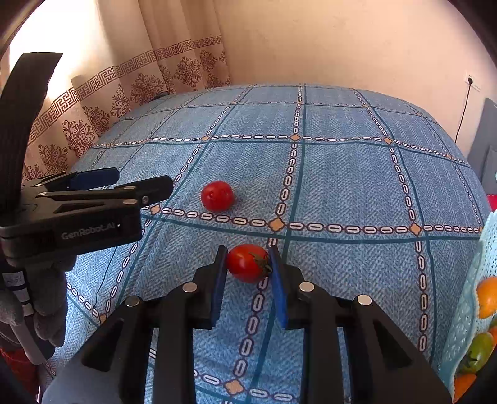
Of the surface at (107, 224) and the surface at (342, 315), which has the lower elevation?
The surface at (342, 315).
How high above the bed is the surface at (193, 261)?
0 cm.
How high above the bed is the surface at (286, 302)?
5 cm.
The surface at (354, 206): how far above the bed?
0 cm.
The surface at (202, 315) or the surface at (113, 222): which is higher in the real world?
The surface at (113, 222).
